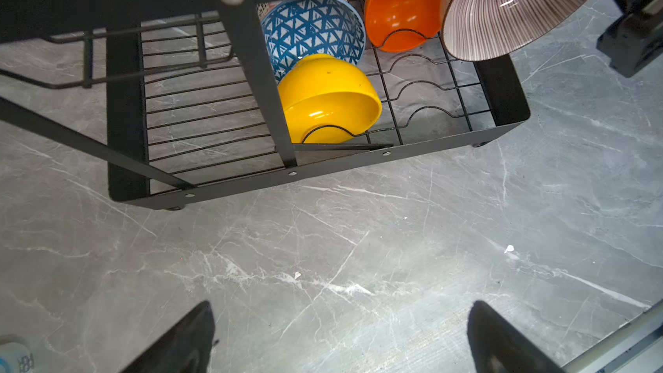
Is the pointing axis of your fingers within 20 millimetres of the yellow bowl located at (x=327, y=92)? Return a boolean.

False

what sideways move puts the gripper in line with the dish rack located at (x=155, y=0)?

Left by 56 millimetres.

Distance, please: fingertips to the orange bowl located at (x=403, y=0).

337 millimetres.

How far does the yellow bowl located at (x=327, y=92) lie from the point of view of this shot?

212 millimetres.

distance from camera to the blue bowl located at (x=309, y=25)?

273 millimetres.

Which way should I jog the tool to line it up with the blue bowl located at (x=309, y=25), left or right?

Left.

In gripper-forward terms, how far away is the dish rack located at (x=155, y=0) from the tips?

27 millimetres.

To aim straight at the dish rack located at (x=155, y=0), how far up or down in the gripper's frame should the gripper travel?

Up by 94 millimetres.

